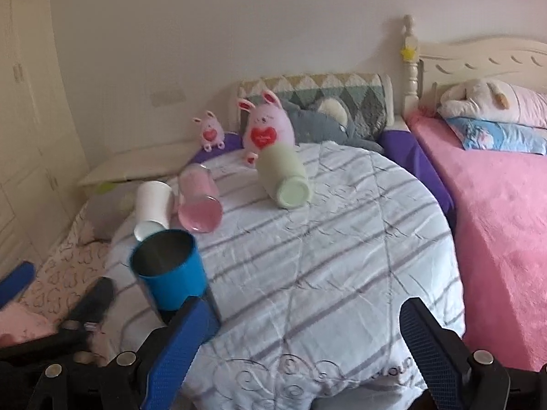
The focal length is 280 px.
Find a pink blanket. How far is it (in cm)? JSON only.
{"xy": [526, 217], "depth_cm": 59.2}
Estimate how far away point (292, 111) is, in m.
1.11
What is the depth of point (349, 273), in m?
0.33
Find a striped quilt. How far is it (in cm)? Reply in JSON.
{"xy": [308, 360], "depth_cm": 24.9}
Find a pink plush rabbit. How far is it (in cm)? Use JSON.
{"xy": [267, 126], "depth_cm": 57.5}
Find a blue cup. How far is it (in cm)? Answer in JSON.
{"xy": [166, 261], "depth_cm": 24.9}
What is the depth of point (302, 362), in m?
0.25
